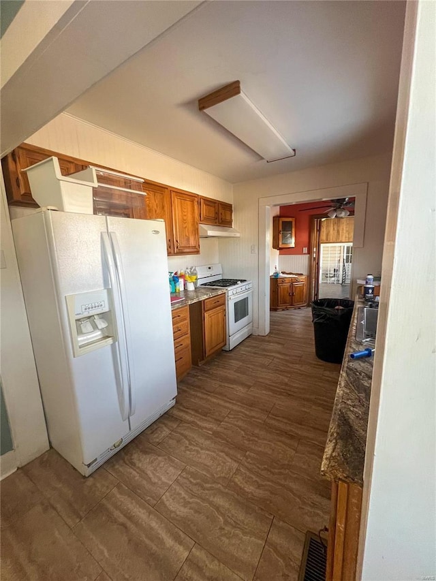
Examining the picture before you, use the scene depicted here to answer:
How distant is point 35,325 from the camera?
1563mm

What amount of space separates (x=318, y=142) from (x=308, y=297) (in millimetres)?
4019

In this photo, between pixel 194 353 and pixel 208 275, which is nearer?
pixel 194 353

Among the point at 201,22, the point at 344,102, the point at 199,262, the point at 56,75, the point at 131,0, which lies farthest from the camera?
the point at 199,262

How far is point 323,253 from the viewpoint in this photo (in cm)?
574

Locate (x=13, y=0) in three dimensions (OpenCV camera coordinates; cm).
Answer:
(-68, -97, 76)

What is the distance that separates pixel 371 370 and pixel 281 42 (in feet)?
5.79

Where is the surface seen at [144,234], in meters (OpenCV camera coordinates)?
(-0.57, -0.43, 1.75)

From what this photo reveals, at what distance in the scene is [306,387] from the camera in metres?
2.41

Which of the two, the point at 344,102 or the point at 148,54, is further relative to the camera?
the point at 344,102

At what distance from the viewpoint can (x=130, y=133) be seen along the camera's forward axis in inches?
82.7

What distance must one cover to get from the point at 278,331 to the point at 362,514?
3.64 metres

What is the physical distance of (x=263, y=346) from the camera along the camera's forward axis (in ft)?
11.3

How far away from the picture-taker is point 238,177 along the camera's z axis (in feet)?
11.4

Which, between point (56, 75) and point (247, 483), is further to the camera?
point (247, 483)

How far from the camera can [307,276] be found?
567 centimetres

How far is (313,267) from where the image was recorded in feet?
18.6

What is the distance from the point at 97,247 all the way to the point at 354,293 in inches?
124

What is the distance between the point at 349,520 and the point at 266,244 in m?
3.34

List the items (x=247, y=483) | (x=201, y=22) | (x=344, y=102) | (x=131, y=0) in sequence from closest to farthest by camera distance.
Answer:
1. (x=131, y=0)
2. (x=201, y=22)
3. (x=247, y=483)
4. (x=344, y=102)

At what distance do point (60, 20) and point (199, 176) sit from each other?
2696 mm

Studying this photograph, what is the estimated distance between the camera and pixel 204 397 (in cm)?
229

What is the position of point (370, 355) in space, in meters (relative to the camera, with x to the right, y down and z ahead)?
(0.78, 0.33, 1.16)
